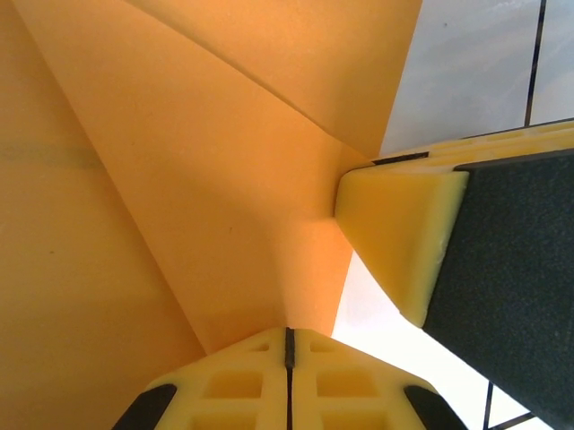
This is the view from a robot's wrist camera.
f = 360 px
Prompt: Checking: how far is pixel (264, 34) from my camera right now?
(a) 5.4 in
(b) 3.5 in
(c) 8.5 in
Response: (b) 3.5 in

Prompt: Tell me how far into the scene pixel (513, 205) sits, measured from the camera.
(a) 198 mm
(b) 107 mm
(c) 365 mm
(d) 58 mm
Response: (d) 58 mm

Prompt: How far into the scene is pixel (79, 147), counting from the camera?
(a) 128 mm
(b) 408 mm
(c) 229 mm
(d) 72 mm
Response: (d) 72 mm

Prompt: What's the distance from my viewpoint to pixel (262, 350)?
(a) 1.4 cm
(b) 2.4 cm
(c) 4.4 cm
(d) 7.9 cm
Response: (d) 7.9 cm

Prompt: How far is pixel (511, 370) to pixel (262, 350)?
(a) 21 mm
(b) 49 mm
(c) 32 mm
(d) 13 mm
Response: (b) 49 mm

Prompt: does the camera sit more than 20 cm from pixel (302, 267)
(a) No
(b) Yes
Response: (a) No

